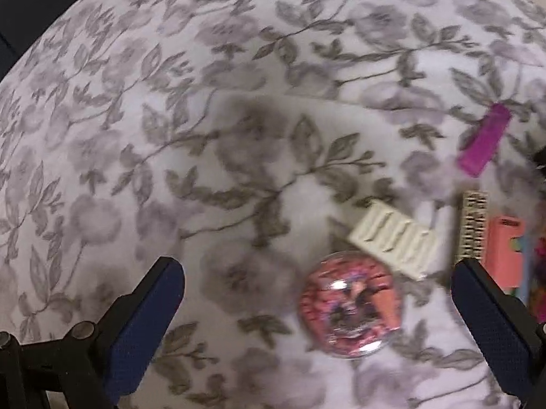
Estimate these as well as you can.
<question>In the picture, would the flat purple bar at 485,146 be moved right or left to get to the cream ribbed block at 395,241?
A. right B. left</question>
<answer>B</answer>
<question>Which way in the image, up or down, should the robot move the cream ribbed block at 395,241 to put it at the flat purple bar at 485,146?
A. down B. up</question>
<answer>B</answer>
